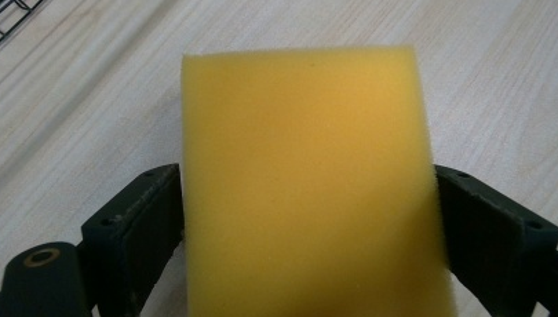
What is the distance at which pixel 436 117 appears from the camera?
120 millimetres

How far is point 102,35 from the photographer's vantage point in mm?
114

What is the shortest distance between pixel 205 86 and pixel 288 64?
0.022m

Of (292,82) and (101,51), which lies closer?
(292,82)

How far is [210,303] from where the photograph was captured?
6.7cm

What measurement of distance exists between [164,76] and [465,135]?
0.120 metres

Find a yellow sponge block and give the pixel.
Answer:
(306,188)

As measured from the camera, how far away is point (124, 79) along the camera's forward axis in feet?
0.368

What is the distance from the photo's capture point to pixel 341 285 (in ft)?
0.227

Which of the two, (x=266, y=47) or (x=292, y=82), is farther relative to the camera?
(x=266, y=47)

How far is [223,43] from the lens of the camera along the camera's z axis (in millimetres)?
117

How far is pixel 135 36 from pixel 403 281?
4.82 inches

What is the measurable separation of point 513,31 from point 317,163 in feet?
0.386

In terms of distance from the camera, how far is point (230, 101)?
0.075 meters

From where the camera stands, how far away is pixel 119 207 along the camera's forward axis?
6.7cm

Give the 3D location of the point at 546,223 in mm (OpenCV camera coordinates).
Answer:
(55, 14, 62)

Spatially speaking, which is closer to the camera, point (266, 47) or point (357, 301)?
point (357, 301)

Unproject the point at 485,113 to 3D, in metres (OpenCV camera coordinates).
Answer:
(0.084, -0.018, 0.122)
